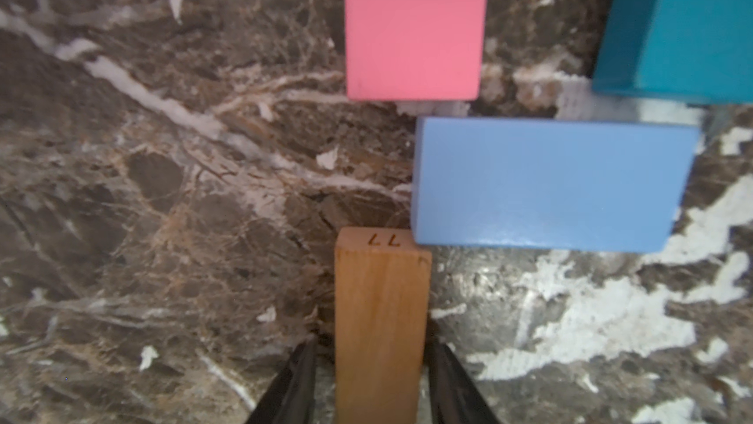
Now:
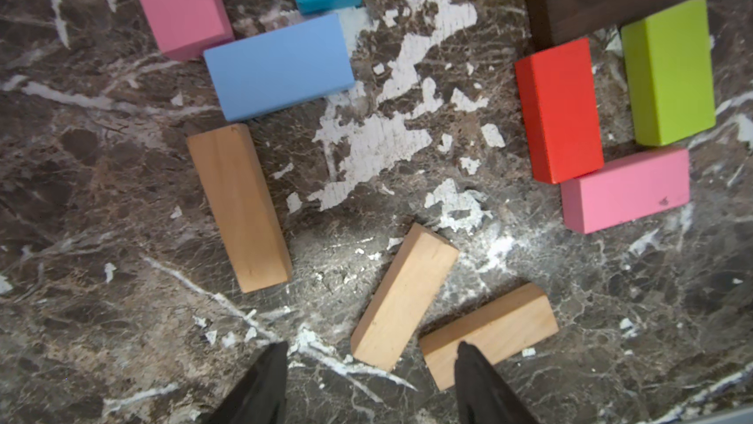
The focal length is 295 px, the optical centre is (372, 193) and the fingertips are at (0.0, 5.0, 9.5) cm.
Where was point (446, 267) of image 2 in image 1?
out of view
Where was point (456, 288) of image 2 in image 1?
out of view
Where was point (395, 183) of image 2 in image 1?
[606, 379]
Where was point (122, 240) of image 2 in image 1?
[178, 325]
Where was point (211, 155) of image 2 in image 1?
[369, 282]
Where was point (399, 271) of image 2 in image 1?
out of view
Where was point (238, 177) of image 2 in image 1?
[399, 330]
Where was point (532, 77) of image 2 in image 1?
out of view
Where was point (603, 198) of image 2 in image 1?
out of view
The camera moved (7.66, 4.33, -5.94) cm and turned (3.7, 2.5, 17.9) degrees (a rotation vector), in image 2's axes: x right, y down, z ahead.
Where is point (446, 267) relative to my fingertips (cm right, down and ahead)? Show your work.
Same point in image 1: out of view, so can't triangulate
Estimated depth ~ 15.4 cm
Right of the camera ~ 3.9 cm
Down from the camera ~ 3.6 cm
From the fingertips = (right, down, depth) - fingertips = (3.9, 3.6, 15.4) - (0.0, 5.0, 9.5) = (3.9, -1.4, 5.9) cm
If I closed now, would that point be between the fingertips? no
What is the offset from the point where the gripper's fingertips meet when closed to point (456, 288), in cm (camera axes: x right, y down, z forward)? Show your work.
Same point in image 1: out of view, so can't triangulate
Estimated depth ~ 17.2 cm
Right of the camera ~ 5.0 cm
Down from the camera ~ 5.2 cm
From the fingertips = (right, down, depth) - fingertips = (5.0, 5.2, 17.2) - (0.0, 5.0, 9.5) = (5.0, 0.2, 7.7) cm
If I closed now, would that point be between the fingertips? no
